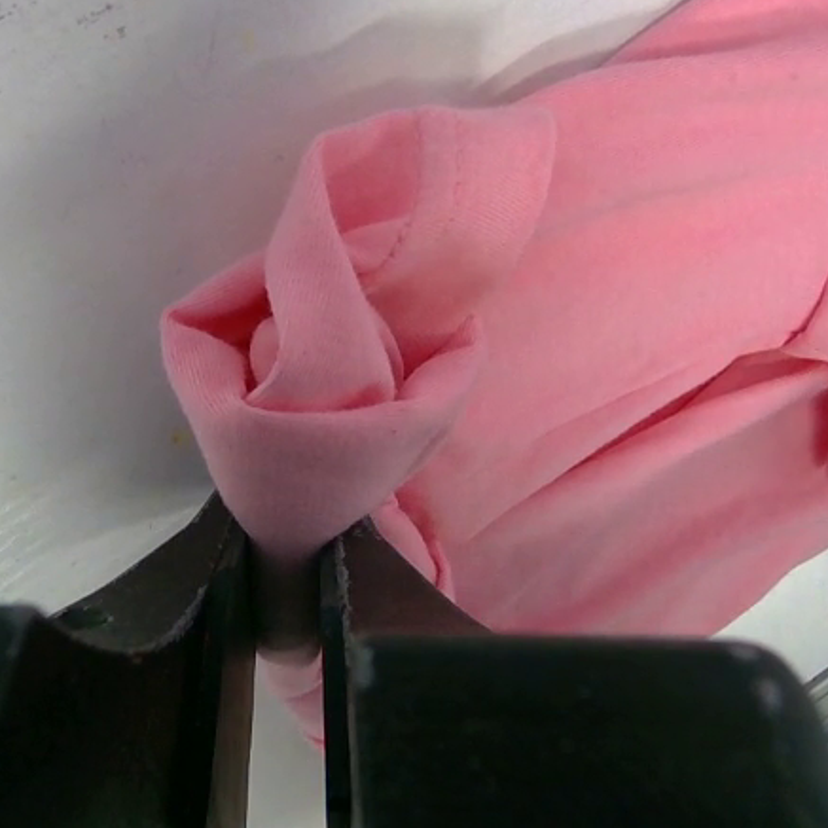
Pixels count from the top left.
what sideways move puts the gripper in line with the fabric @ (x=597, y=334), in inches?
2.6 in to the right
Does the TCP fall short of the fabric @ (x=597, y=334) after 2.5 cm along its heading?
yes
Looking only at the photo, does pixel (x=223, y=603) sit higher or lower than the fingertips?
lower
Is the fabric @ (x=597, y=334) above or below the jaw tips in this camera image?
above
